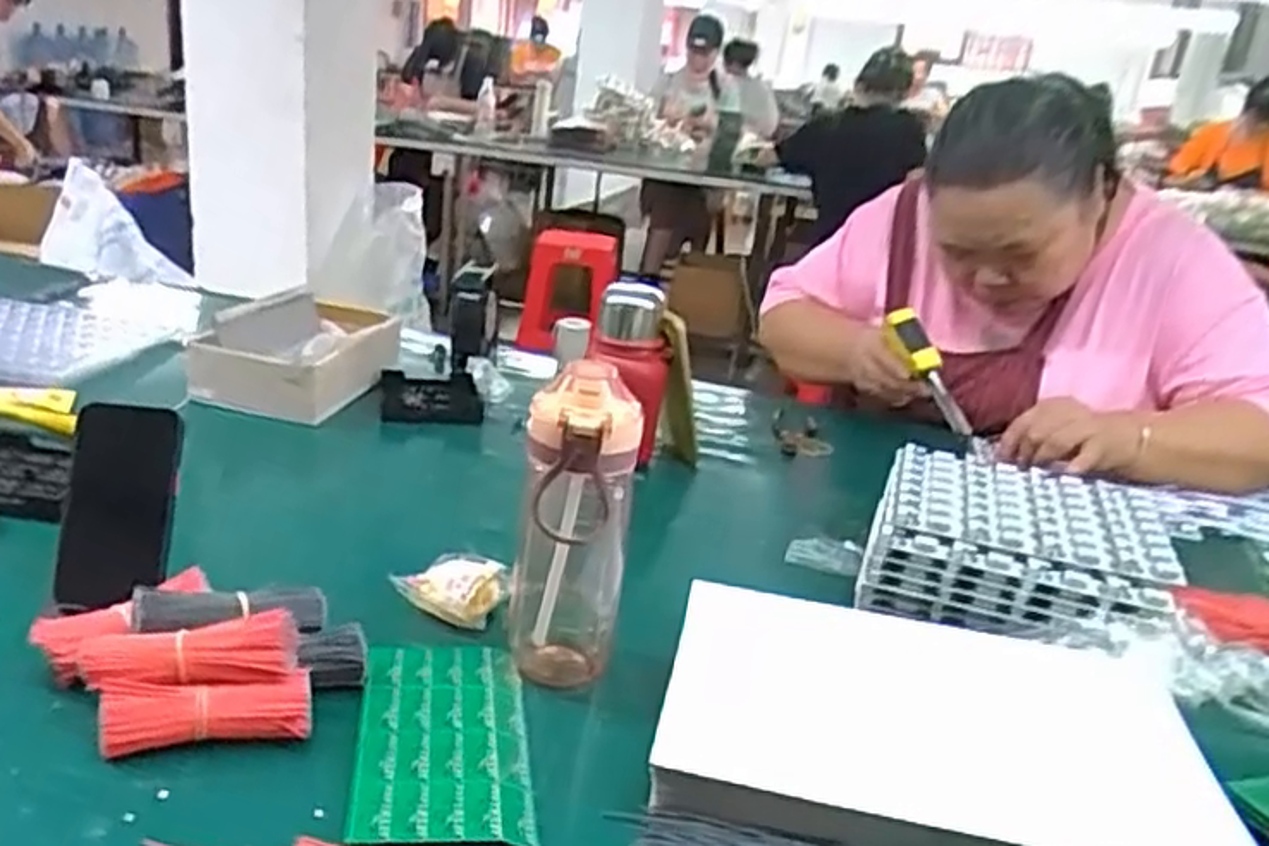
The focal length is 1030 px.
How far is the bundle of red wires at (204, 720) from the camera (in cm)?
61.9
